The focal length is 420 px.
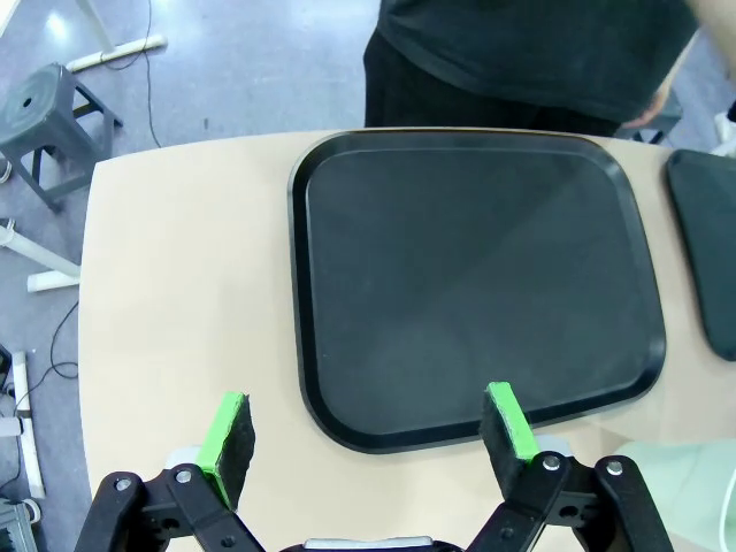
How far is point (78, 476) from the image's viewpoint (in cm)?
99.5

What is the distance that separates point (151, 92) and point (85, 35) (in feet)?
2.193

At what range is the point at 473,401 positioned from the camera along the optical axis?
1.025 ft

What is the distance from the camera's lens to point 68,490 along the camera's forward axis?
0.976m

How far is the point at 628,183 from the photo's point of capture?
0.369m

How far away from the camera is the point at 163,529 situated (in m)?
0.085

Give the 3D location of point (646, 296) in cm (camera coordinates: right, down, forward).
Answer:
(27.8, 1.3, 34.9)

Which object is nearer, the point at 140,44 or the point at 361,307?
the point at 361,307

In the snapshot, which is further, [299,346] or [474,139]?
[474,139]

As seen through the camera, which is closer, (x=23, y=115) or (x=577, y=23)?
(x=577, y=23)

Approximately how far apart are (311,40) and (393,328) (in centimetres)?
147.3

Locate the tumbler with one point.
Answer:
(690, 501)

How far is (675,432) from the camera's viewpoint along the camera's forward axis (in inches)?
12.71

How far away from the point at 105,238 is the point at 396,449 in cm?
30.3

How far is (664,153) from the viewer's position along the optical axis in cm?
40.8

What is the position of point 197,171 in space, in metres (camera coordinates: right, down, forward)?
(-0.152, -0.099, 0.343)

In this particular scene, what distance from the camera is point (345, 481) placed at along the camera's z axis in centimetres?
29.1

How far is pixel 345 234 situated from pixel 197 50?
58.94 inches
